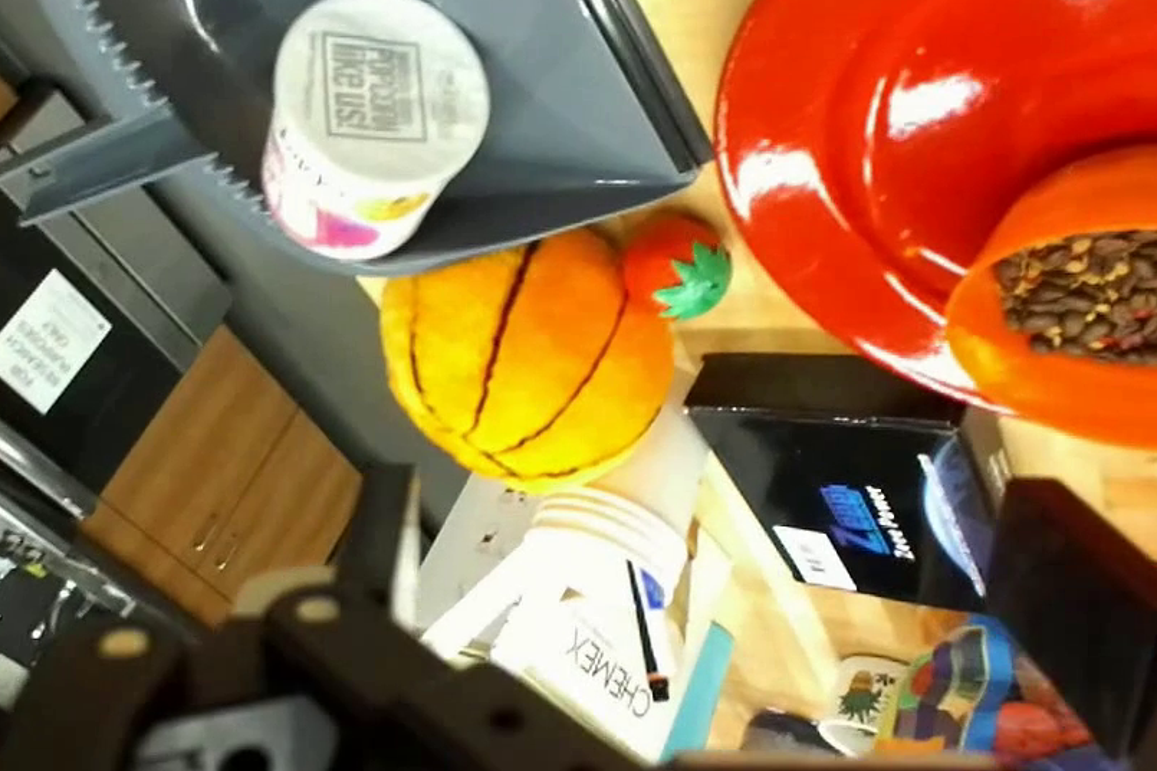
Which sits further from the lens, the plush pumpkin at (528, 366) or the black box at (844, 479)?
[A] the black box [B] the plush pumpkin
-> A
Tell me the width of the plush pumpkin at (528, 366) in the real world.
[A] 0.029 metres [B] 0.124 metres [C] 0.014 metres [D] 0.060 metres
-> B
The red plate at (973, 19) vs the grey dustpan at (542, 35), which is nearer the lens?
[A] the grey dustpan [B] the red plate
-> B
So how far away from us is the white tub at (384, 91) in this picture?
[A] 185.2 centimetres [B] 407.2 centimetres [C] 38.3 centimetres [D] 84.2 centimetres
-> C
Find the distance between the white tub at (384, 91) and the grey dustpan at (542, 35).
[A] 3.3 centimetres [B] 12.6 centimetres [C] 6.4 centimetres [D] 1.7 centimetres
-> C
